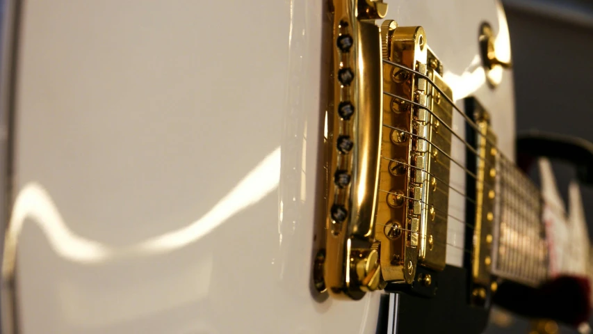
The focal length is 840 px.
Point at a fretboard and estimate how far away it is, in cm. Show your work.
Position in the image: (518, 229)
Edges: (512, 162), (524, 283)
Apparent size = √((524 - 512)² + (283 - 162)²) = 122 px
True size ≈ 5.6 cm
Depth = focal length · true size / apparent size = 840 · 5.6 / 122 = 38.6 cm
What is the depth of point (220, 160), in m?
0.212
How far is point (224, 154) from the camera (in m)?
0.213
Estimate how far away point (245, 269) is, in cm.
21.6
